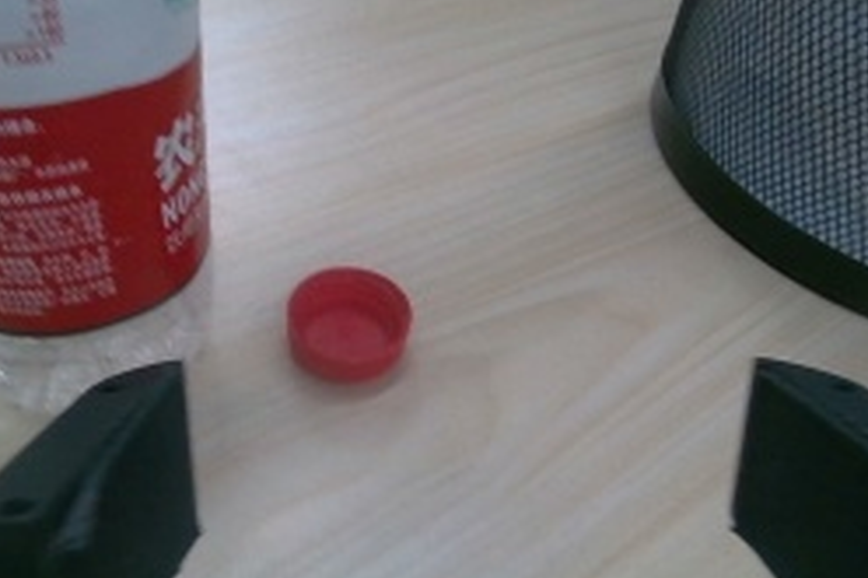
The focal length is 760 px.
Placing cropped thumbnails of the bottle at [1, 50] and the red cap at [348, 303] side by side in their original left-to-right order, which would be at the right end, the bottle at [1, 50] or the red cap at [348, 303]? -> the red cap
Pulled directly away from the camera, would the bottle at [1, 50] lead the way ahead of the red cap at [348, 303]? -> no
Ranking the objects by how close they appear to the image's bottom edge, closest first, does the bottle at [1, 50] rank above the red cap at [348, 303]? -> no
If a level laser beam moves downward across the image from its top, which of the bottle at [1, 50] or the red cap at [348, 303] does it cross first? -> the bottle
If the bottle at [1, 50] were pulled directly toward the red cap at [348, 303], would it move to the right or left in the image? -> right
